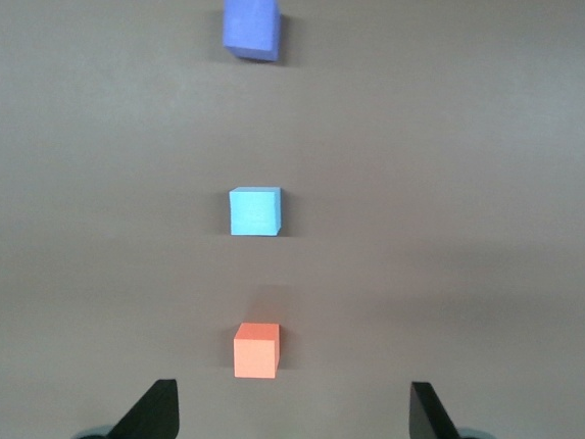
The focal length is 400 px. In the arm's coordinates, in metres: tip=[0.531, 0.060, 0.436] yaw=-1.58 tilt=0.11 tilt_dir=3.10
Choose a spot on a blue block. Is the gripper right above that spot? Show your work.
Blue block: at (254, 210)
Where the gripper would land: (315, 222)
Error right in the picture ≈ -0.078 m
Error up in the picture ≈ 0.026 m
Picture right, in the arm's axes = (cos(yaw), sin(yaw)) = (cos(-1.58), sin(-1.58)) = (-0.009, -1.000)
Picture up, in the arm's axes = (-sin(yaw), cos(yaw)) = (1.000, -0.009)
Move = error right × picture right + error up × picture up = -0.078 × (-0.009, -1.000) + 0.026 × (1.000, -0.009) = (0.027, 0.078) m
Target = tip + move = (0.531, 0.060) + (0.027, 0.078) = (0.558, 0.138) m
Length of the move = √(0.027² + 0.078²) = 0.083 m
Lined up (within 0.02 m)? 0.083 ≥ 0.02, so no
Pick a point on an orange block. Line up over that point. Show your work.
Orange block: at (256, 350)
Where the gripper would land: (315, 222)
Error right in the picture ≈ -0.086 m
Error up in the picture ≈ -0.182 m
Picture right, in the arm's axes = (cos(yaw), sin(yaw)) = (cos(-1.58), sin(-1.58)) = (-0.009, -1.000)
Picture up, in the arm's axes = (-sin(yaw), cos(yaw)) = (1.000, -0.009)
Move = error right × picture right + error up × picture up = -0.086 × (-0.009, -1.000) + (-0.182) × (1.000, -0.009) = (-0.181, 0.088) m
Target = tip + move = (0.531, 0.060) + (-0.181, 0.088) = (0.350, 0.148) m
Length of the move = √((-0.181)² + 0.088²) = 0.201 m
Lined up before the move (within 0.02 m)? 0.201 ≥ 0.02, so no
